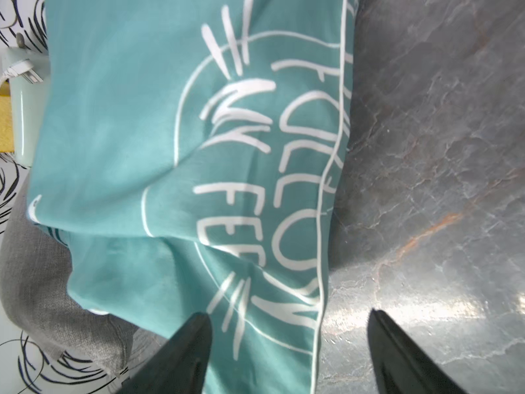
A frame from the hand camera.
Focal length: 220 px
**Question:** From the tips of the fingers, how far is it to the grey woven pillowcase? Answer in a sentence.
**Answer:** The fingertips are 34.9 cm from the grey woven pillowcase.

